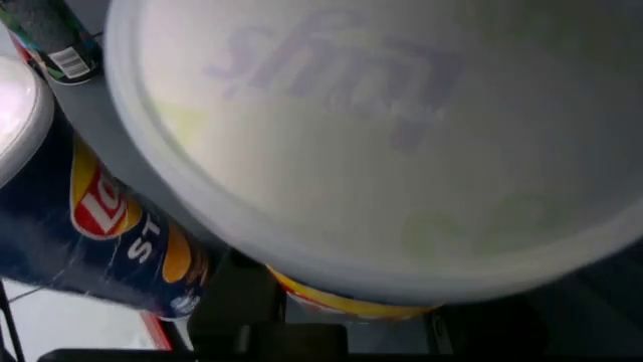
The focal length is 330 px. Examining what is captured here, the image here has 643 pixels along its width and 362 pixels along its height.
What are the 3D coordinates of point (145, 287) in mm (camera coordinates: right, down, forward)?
(-93, 57, 175)

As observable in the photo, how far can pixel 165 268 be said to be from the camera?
0.601ft

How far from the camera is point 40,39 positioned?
341 mm

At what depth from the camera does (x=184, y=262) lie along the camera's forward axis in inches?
8.03

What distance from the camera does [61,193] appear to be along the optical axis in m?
0.108

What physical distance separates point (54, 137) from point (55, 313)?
0.264 m

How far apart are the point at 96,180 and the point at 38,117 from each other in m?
0.041

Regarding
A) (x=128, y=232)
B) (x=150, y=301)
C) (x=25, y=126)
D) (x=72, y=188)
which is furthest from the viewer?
(x=150, y=301)

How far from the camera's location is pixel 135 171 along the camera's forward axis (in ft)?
1.070

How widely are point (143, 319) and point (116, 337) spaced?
0.027 meters

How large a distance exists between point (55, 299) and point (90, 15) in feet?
1.288

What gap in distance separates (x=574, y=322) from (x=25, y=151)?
35.3 centimetres

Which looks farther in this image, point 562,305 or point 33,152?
point 562,305

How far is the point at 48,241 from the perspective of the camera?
0.363 ft

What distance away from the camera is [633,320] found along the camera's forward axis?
10.31 inches

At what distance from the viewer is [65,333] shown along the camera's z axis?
273 mm

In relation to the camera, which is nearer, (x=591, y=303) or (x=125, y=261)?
(x=125, y=261)

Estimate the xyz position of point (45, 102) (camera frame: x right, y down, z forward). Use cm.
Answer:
(-7.7, -2.2, 9.2)

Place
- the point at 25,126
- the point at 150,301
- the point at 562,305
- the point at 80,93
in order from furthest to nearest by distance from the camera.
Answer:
the point at 80,93 → the point at 562,305 → the point at 150,301 → the point at 25,126

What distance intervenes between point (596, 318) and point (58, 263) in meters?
0.359

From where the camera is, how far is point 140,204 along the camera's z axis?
6.30 inches

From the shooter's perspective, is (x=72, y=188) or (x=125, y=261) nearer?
(x=72, y=188)

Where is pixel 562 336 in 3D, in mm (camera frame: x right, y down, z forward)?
(191, 122, 255)
